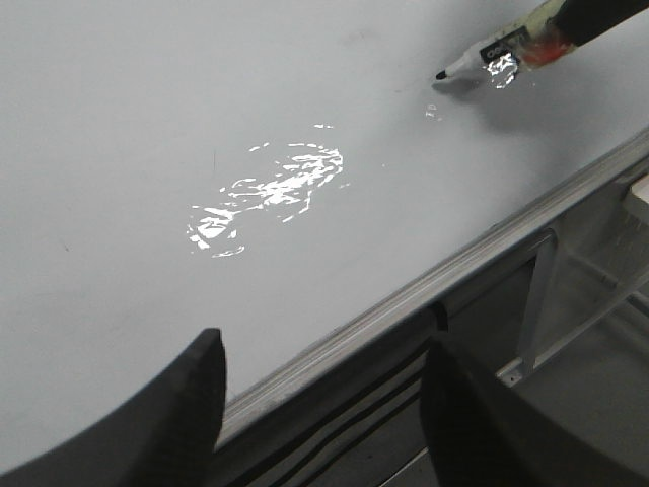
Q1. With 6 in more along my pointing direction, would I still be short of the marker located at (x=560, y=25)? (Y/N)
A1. Y

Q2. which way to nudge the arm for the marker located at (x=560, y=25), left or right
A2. Hmm, right.

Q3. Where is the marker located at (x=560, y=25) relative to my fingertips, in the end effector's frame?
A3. Move the gripper 5.1 in to the right, 3.0 in up and 7.5 in forward.

